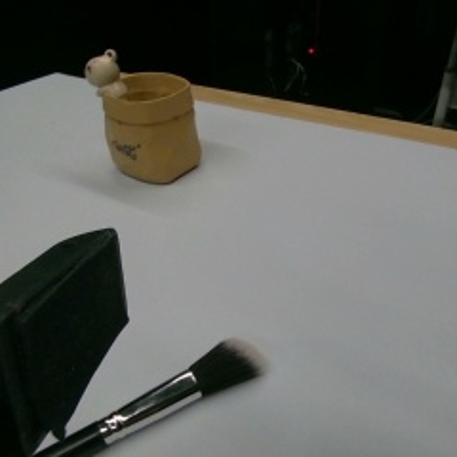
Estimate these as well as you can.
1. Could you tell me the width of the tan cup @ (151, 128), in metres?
The estimated width of the tan cup @ (151, 128) is 0.077m.
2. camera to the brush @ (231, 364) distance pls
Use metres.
The distance from the camera to the brush @ (231, 364) is 0.210m.
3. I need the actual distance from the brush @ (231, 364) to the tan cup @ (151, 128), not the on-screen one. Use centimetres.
The distance from the brush @ (231, 364) to the tan cup @ (151, 128) is 21.1cm.
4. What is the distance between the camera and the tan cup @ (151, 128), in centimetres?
The tan cup @ (151, 128) is at a depth of 33.5cm.
